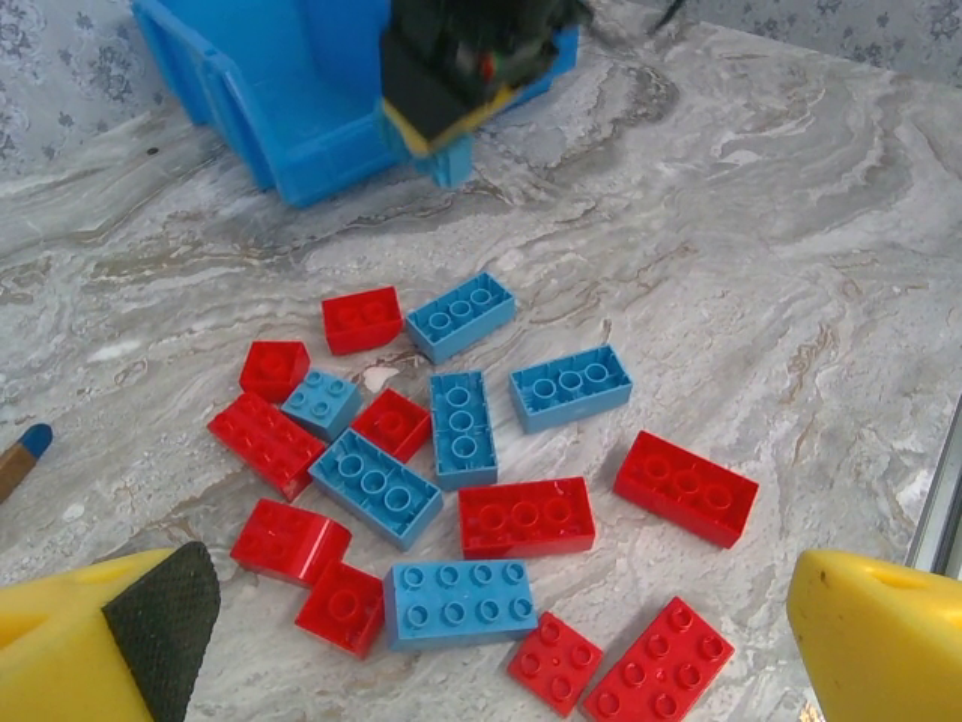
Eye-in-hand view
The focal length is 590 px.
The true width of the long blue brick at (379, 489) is 3.4 centimeters.
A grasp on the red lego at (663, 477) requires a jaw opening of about 3.6 centimeters.
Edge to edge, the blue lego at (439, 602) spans 3.4 centimeters.
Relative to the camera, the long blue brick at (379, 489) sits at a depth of 29.6 centimeters.
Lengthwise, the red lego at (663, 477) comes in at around 6.2 centimeters.
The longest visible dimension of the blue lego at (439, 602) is 6.5 centimeters.
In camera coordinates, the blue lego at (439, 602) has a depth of 25.0 centimeters.
